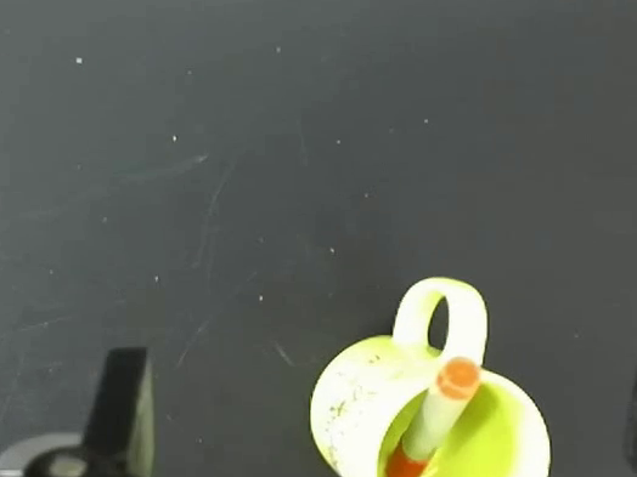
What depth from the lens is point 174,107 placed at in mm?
448

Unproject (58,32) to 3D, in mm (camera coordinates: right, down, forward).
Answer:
(-127, -101, 430)

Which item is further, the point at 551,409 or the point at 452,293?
the point at 551,409

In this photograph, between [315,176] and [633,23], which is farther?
[633,23]

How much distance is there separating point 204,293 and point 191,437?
78 mm

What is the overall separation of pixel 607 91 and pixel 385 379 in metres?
0.217

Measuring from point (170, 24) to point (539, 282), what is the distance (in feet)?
0.806

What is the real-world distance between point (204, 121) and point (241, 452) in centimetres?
17.6

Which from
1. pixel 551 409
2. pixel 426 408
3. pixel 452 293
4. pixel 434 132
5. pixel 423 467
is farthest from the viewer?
pixel 551 409

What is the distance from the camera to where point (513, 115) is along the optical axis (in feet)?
1.643

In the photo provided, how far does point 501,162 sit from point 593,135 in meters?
0.056

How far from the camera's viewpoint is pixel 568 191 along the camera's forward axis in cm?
51.3

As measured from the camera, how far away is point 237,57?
0.456m

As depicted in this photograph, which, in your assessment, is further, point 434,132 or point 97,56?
point 434,132

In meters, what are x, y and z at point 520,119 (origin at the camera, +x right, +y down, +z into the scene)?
(0.108, -0.064, 0.502)

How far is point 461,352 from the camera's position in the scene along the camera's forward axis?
0.415 meters

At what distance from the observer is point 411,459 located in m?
0.441

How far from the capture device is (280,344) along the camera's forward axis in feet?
1.551

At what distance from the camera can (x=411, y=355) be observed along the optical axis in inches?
17.55

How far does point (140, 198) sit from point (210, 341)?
8.3 cm

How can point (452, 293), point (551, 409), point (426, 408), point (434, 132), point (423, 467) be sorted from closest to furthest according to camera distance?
point (426, 408), point (452, 293), point (423, 467), point (434, 132), point (551, 409)

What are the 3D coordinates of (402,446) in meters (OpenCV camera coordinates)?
(0.041, 0.102, 0.440)

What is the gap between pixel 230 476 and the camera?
0.470 metres
